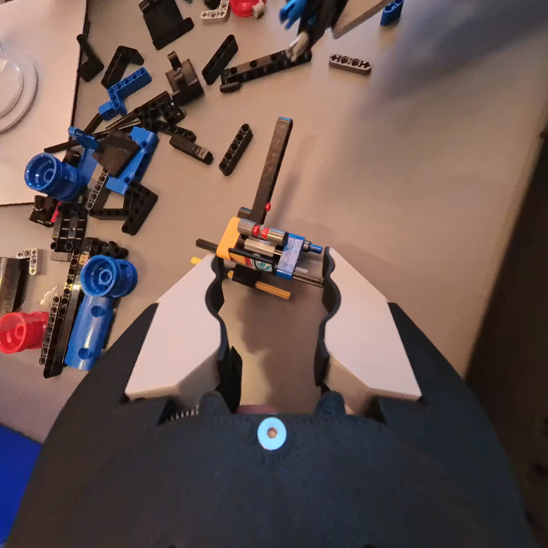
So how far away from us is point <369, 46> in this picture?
Roughly 16.6 cm from the viewpoint.

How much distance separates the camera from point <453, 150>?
About 14.7 cm from the camera.

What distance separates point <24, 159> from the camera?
I'd estimate 21.5 cm.

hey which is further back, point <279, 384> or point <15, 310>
Point <15, 310>, it's more distant.

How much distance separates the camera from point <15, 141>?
Approximately 22.0 cm.

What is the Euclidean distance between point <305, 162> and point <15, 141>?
My estimate is 27.8 cm.

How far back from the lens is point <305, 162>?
It's 16.6 cm away.

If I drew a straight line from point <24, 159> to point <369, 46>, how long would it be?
Close to 31.2 cm.

